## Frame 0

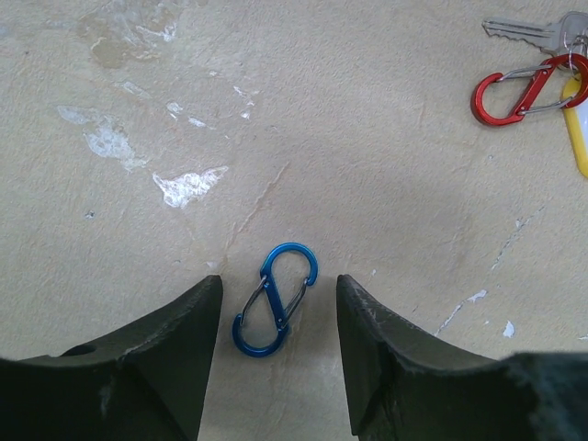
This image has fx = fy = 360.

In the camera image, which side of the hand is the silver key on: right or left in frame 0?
right
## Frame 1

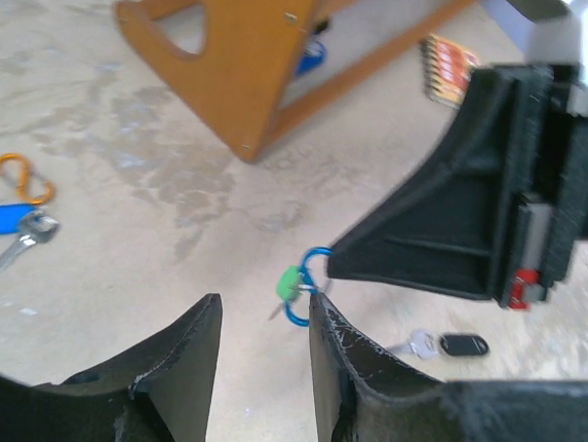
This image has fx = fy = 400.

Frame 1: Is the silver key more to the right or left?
left
